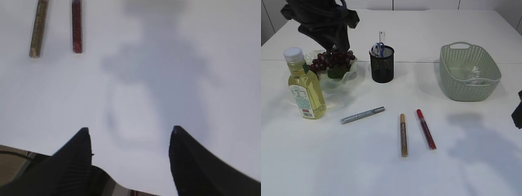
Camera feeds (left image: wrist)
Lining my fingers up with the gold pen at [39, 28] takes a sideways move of 0.14 m left.
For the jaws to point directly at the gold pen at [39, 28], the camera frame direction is up.
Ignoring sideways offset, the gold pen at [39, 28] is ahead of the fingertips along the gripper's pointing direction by 0.24 m.
